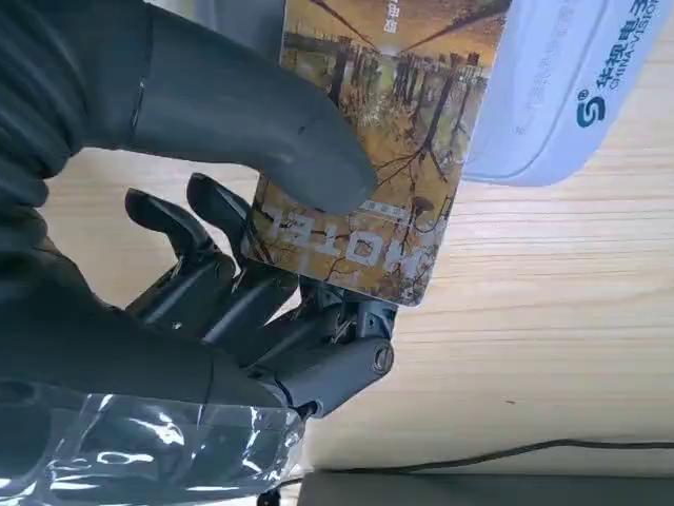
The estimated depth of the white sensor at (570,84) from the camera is 12 centimeters.
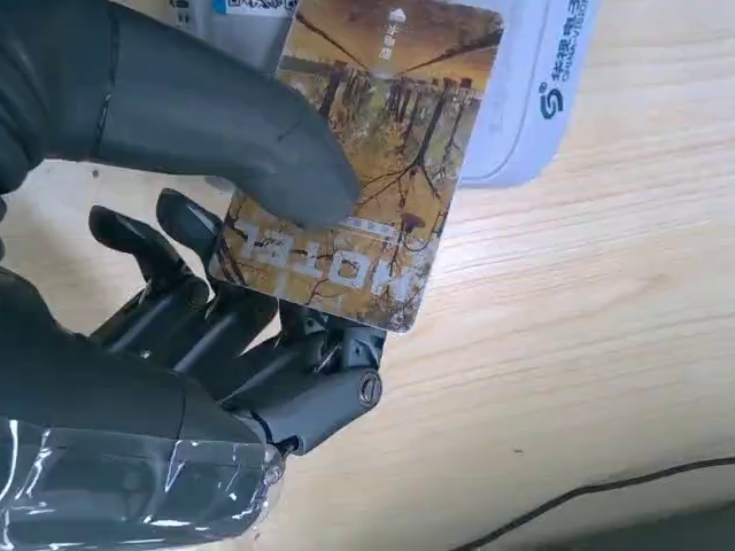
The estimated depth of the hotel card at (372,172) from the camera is 12 centimeters.
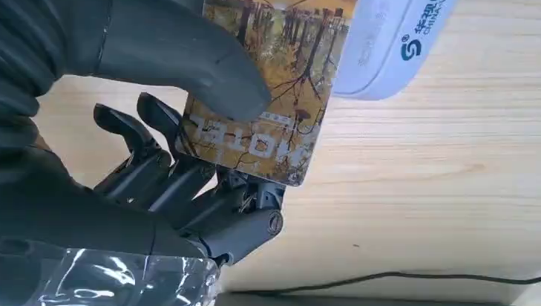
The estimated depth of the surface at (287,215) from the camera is 28 centimeters.
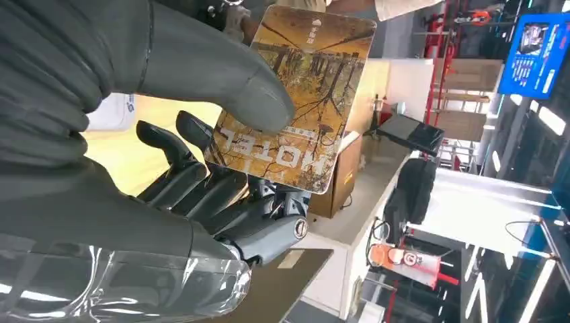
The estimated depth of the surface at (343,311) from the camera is 69 centimeters.
